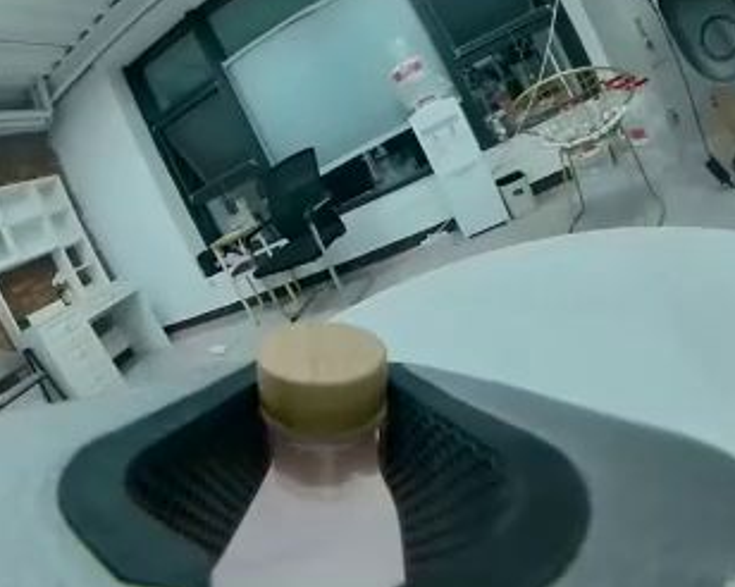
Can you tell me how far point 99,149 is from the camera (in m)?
2.660

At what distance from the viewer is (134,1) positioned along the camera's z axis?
6.244ft

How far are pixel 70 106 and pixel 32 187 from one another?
91.9cm

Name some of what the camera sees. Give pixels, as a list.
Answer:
- container [306,540]
- table [724,351]

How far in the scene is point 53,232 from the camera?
2.525 metres

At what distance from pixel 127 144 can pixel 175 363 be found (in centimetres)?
194.7

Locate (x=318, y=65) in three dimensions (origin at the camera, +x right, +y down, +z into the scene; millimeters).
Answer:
(-364, -1753, 2408)

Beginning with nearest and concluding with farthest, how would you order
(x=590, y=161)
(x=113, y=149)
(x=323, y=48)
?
1. (x=590, y=161)
2. (x=323, y=48)
3. (x=113, y=149)

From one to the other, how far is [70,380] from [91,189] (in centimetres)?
186.7

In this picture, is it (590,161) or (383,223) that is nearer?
(590,161)

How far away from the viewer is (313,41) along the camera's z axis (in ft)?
7.616

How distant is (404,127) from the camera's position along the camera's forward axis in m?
2.543

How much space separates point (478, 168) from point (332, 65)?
4.714ft

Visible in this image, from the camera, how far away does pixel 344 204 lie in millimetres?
2871

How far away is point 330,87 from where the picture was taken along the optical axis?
2478 millimetres

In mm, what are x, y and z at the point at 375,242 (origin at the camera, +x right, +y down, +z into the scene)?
(64, -368, 2640)

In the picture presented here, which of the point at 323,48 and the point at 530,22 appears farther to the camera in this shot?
the point at 323,48

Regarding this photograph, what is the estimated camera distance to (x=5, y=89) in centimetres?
203.1
